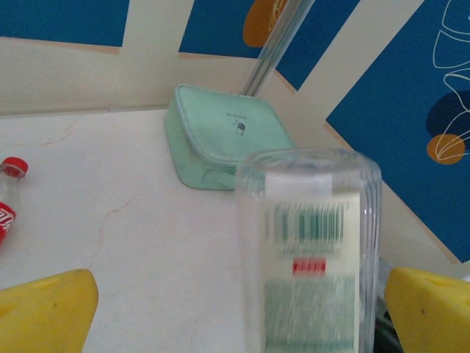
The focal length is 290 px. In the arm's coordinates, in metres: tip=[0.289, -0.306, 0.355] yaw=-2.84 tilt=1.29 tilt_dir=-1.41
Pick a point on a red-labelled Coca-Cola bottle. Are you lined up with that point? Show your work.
Red-labelled Coca-Cola bottle: at (13, 168)
Where the gripper would land if lowered vertically: below the image
Offset right in the image ≈ -0.207 m
Offset up in the image ≈ 0.247 m
Image right, in the arm's axes = (cos(yaw), sin(yaw)) = (cos(-2.84), sin(-2.84)) = (-0.955, -0.297)
Image up, in the arm's axes = (-sin(yaw), cos(yaw)) = (0.297, -0.955)
Move = offset right × image right + offset up × image up = -0.207 × (-0.955, -0.297) + 0.247 × (0.297, -0.955) = (0.271, -0.174) m
Goal = tip + move = (0.289, -0.306) + (0.271, -0.174) = (0.560, -0.480) m
Length of the move = √(0.271² + (-0.174)²) = 0.322 m
Lined up (within 0.02 m)? 0.322 ≥ 0.02, so no
